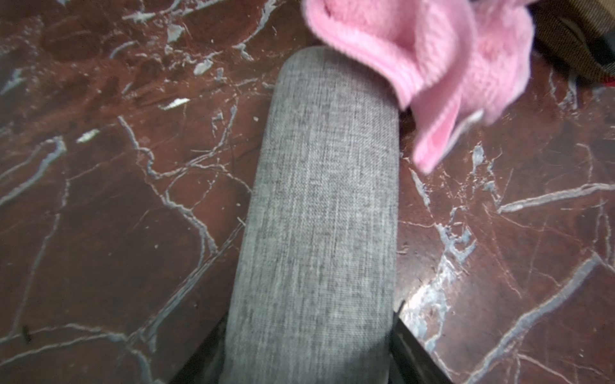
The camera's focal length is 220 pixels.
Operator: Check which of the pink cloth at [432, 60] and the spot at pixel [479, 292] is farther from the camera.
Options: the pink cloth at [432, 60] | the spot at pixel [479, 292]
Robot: the spot at pixel [479, 292]
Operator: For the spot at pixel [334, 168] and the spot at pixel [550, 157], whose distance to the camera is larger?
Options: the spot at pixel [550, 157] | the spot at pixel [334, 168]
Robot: the spot at pixel [550, 157]
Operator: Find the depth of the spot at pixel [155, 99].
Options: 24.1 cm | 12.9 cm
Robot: 12.9 cm
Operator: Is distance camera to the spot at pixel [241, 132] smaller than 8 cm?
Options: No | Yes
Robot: No
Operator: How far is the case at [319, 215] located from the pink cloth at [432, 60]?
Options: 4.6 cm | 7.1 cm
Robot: 7.1 cm
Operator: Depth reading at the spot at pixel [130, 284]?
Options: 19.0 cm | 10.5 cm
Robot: 10.5 cm
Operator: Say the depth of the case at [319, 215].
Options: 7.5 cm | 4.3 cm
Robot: 7.5 cm
